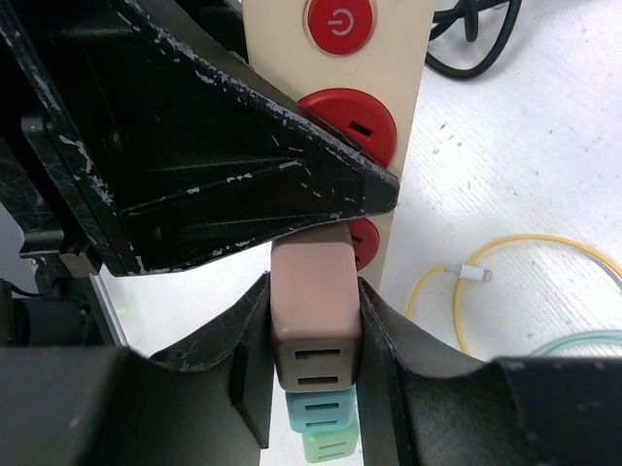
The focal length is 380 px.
[INFO] point x=402, y=44 depth value: 9.4 centimeters
[INFO] depth order point x=550, y=83 vs point x=86, y=103 - farther: Point x=550, y=83
[INFO] point x=406, y=416 or point x=259, y=97 nearer camera: Point x=406, y=416
[INFO] depth reading for point x=207, y=160: 9.6 centimeters
